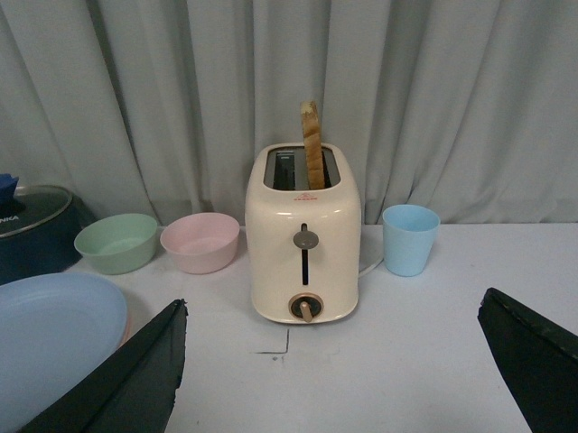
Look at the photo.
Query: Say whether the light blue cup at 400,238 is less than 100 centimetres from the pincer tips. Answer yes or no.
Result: Yes.
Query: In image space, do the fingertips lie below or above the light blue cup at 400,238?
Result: Below.
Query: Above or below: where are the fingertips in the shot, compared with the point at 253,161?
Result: Below.
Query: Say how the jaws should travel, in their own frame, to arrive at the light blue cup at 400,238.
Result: 13.8 centimetres right; 18.9 centimetres down; 32.4 centimetres forward.
